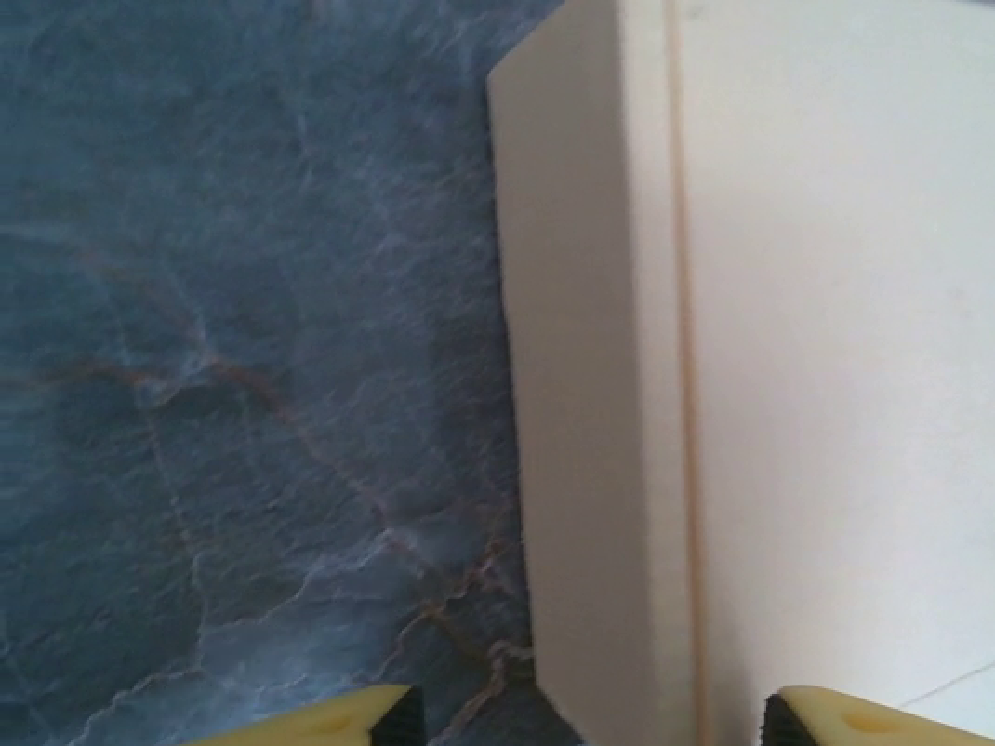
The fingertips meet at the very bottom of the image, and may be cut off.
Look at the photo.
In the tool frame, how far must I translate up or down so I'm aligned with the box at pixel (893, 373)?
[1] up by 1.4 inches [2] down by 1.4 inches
[1] up by 1.4 inches
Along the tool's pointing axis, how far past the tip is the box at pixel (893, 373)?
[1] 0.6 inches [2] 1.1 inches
[2] 1.1 inches
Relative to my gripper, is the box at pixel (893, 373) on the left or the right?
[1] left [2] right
[2] right
